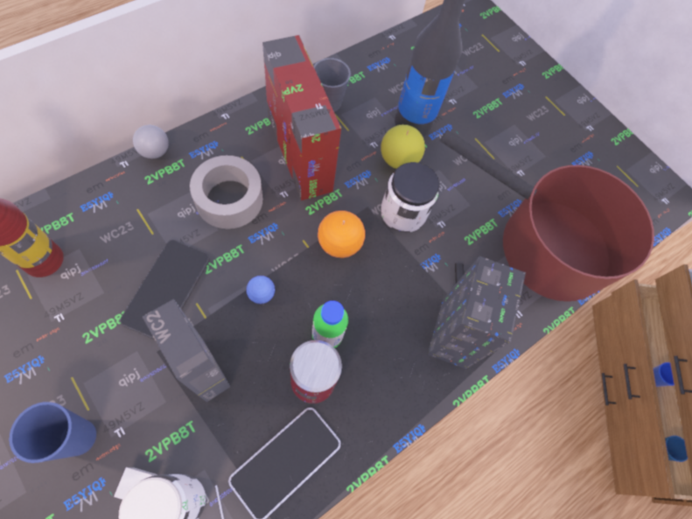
The point at (620, 229) from the jar at (409, 196), distance, in cm?
About 38 centimeters.
Camera-to-jar at (409, 196) range, in cm?
About 76 centimeters.
The point at (324, 73) and the point at (86, 431): which of them is farther from the lens?
The point at (324, 73).
Work out how far the ball at (260, 290) is from the camera's viewpoint. Report lengths in cm.
About 74 centimeters.
In this picture, how far from the camera is the box at (301, 116), in cm?
About 71 centimeters.
How far from the camera would you say the point at (620, 229) is, in cm?
About 83 centimeters.
